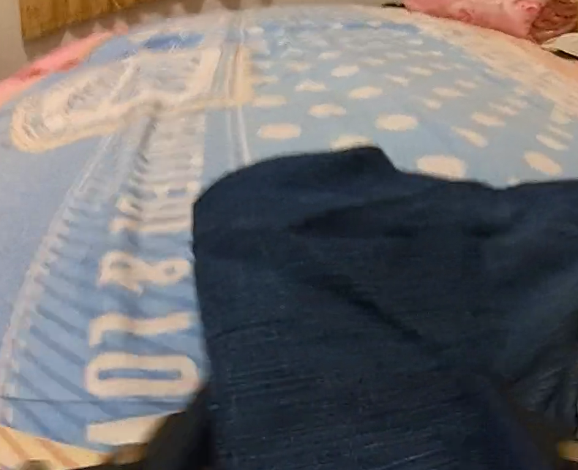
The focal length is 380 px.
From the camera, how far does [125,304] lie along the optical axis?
146mm

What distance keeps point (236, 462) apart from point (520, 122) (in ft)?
1.105

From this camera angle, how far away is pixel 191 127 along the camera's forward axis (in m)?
0.282

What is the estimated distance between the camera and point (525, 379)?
3.66 inches

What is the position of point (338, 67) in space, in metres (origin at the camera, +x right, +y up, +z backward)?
(0.050, 0.190, -0.393)

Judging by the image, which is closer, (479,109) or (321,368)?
(321,368)

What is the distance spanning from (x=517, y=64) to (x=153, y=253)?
653 millimetres

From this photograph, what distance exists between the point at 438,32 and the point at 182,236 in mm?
768

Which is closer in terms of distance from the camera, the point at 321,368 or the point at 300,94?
the point at 321,368

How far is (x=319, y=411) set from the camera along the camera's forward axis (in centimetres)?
8.6

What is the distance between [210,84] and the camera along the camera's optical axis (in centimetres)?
36.8

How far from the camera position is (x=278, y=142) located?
0.812 ft

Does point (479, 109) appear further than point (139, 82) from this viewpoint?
No

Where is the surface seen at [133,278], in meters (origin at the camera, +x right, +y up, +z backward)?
(-0.070, -0.018, -0.157)

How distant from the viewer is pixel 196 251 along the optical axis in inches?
5.04

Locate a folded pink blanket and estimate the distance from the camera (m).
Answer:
(486,0), 0.908 m

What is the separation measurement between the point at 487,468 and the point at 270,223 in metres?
0.099

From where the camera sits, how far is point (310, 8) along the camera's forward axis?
3.536 feet
